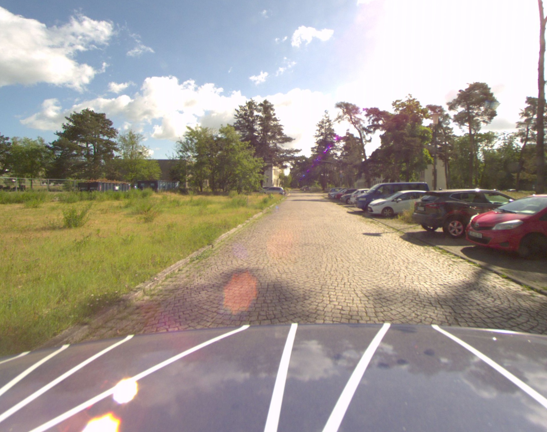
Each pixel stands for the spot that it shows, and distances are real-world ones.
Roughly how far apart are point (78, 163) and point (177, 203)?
175ft

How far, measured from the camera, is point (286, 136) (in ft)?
204

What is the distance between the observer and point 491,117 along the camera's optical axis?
36.3 meters

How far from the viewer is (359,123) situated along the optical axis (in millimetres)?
54656

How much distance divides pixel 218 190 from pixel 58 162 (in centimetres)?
4668

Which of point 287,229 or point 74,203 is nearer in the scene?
point 287,229

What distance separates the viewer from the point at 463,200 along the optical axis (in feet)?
27.6

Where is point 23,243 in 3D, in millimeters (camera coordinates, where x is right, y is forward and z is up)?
(-6538, 7899, -668)

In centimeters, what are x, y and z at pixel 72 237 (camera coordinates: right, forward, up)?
(-607, 901, -62)

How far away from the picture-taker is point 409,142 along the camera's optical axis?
1519 inches

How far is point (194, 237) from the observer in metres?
7.96

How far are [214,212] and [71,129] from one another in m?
63.7

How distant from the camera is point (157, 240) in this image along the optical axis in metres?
7.72

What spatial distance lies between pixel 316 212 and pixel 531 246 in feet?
43.1

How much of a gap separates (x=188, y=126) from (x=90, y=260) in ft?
124

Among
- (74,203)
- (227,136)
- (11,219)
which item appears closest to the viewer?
(11,219)

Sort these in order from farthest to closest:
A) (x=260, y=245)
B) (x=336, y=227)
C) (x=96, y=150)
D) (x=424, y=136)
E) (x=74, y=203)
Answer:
(x=96, y=150) → (x=424, y=136) → (x=74, y=203) → (x=336, y=227) → (x=260, y=245)

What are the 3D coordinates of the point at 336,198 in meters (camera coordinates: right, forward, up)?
(7.47, 31.43, 2.02)

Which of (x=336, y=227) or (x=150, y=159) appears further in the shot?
(x=150, y=159)

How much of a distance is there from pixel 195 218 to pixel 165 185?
78.4 feet

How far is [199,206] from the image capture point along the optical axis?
18.6m

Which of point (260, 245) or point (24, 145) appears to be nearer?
point (260, 245)

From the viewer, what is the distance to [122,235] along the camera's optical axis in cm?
960
